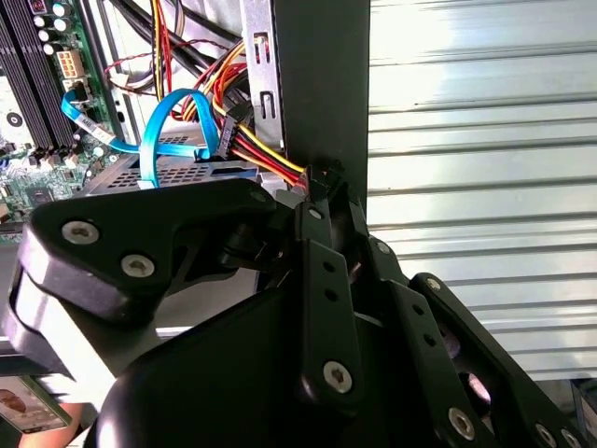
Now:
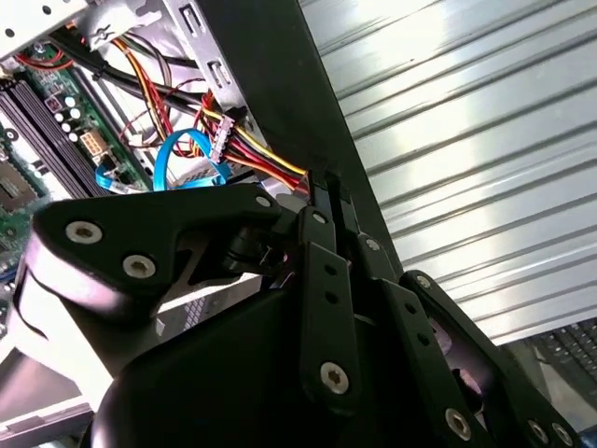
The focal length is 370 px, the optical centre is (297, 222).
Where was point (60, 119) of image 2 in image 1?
[39, 23]
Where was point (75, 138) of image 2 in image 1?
[49, 51]
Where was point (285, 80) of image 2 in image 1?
[327, 81]
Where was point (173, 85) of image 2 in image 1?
[185, 38]
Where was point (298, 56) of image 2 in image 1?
[348, 62]
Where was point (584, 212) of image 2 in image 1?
[509, 289]
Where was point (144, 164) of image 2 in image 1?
[118, 107]
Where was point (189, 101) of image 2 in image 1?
[199, 62]
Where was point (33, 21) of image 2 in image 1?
out of view
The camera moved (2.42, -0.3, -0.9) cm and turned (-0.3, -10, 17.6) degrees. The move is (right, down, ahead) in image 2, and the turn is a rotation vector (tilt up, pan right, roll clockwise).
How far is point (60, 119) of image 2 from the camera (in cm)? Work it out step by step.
Match in image 1: (39, 23)
Lens distortion: small
Without the rotation = (39, 23) rotated by (0.3, 10, -17.6) degrees = (83, 111)
Disparity in x = 83 - 60 = 23 px
Pixels from centre = 83 - 297 = -214 px
Depth = (focal length * move right - pixels from centre * move ahead) / disparity = (370 * 2.42 - (-214) * (-0.9)) / 23 = (895.4 - 192.6) / 23 = 702.8 / 23 = 30.6 cm
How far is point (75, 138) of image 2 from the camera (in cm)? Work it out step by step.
Match in image 1: (49, 51)
Lens distortion: small
Without the rotation = (49, 51) rotated by (0.3, 10, -17.6) degrees = (98, 132)
Disparity in x = 98 - 75 = 23 px
Pixels from centre = 98 - 297 = -199 px
Depth = (focal length * move right - pixels from centre * move ahead) / disparity = (370 * 2.42 - (-199) * (-0.9)) / 23 = (895.4 - 179.1) / 23 = 716.3 / 23 = 31.1 cm
